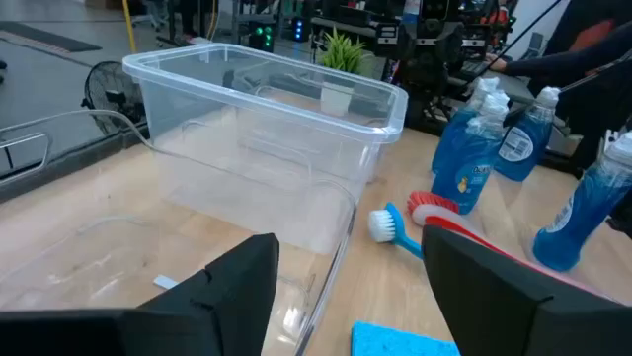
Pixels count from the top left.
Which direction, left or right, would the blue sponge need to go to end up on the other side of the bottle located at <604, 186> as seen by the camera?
Right.

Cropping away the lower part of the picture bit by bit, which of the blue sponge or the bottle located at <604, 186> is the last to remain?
The bottle.

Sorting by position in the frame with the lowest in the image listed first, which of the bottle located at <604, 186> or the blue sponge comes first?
The blue sponge.

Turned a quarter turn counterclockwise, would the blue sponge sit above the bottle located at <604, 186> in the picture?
No.

